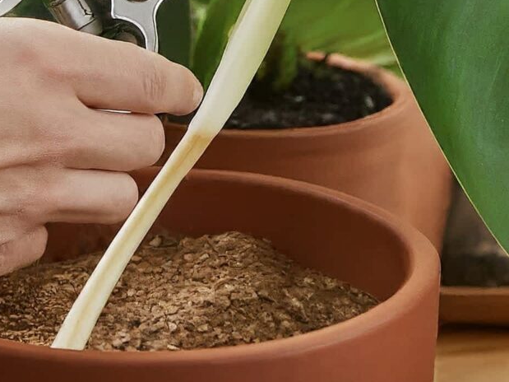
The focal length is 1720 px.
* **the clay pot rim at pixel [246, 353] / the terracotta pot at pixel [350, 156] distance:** 24.5 centimeters
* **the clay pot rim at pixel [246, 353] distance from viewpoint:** 58.6 centimeters
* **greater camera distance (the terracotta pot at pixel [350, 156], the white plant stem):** the terracotta pot
